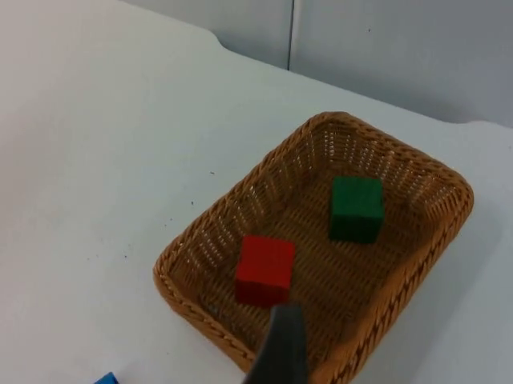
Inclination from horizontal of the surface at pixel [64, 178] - 0 degrees
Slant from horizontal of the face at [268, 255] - 0 degrees
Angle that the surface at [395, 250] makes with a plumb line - 88 degrees
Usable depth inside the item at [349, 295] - 0.056 m
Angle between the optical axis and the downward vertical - 38 degrees
